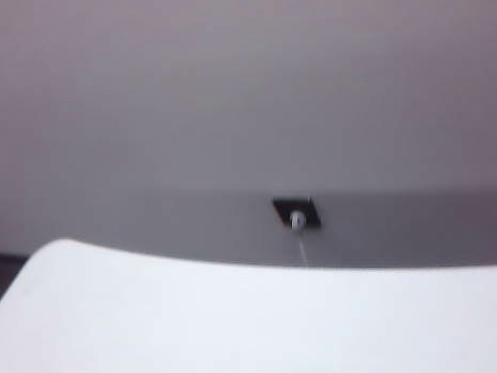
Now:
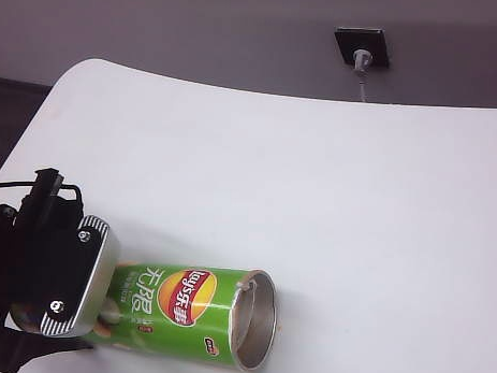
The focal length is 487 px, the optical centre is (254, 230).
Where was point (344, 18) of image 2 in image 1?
[277, 189]
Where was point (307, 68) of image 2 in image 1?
[250, 229]
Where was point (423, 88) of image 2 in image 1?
[352, 241]
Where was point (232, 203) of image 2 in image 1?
[195, 365]
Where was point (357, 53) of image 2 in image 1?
[293, 215]
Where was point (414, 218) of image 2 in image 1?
[353, 366]
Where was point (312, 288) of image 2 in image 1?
out of view
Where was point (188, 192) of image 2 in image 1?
[153, 358]
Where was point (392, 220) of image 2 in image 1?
[335, 369]
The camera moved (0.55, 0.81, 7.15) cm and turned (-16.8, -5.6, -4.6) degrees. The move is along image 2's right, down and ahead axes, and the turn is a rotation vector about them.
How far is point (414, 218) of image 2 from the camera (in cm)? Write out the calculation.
Match in image 1: (353, 366)
Lens distortion: small
Without the rotation = (353, 366) rotated by (16.8, 5.6, 4.6) degrees = (394, 230)
Shift in x = 394 − 414 = -20 px
Pixels from centre = 394 − 254 = 140 px
Depth = (focal length × move right − pixels from centre × move ahead) ÷ shift = (487 × 0.55 − 140 × 7.15) ÷ (-20) = (267.85 − 1001) ÷ (-20) = -733.15 ÷ (-20) = 36.7 cm
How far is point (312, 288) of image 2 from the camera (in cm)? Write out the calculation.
Match in image 1: out of view, so can't triangulate
Depth by eye ≈ 37.5 cm
